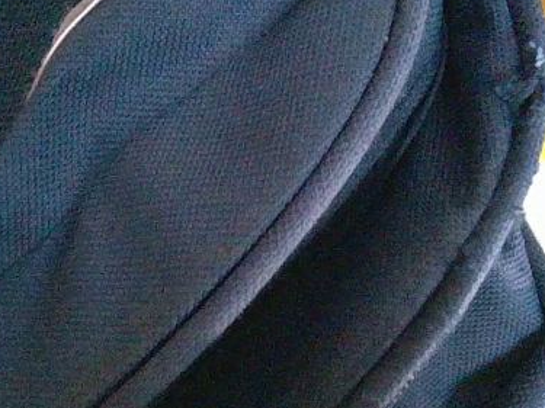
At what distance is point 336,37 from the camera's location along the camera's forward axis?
8.7 centimetres

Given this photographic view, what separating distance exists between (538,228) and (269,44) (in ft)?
0.674

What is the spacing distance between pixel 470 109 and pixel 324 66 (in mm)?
23

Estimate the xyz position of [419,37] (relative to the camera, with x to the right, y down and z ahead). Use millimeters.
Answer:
(22, -25, 88)

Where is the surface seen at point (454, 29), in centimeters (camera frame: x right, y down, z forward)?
(2.9, -2.7, 9.2)

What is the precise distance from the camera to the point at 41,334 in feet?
0.301

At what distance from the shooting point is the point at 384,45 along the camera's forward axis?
8.6 centimetres

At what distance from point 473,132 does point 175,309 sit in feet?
0.171

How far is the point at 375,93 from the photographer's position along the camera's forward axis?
0.279 ft

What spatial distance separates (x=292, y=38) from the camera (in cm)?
9.1

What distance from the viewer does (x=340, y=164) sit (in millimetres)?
84

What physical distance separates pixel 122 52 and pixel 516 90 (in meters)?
0.061

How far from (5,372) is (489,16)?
0.308ft

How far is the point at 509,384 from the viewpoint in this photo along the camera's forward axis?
0.394 ft

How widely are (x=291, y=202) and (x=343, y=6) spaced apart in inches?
1.21

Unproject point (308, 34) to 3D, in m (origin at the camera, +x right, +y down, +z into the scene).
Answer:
(0.006, -0.026, 0.090)

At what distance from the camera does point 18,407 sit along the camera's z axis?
8.9 centimetres

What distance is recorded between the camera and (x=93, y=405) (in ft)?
0.279
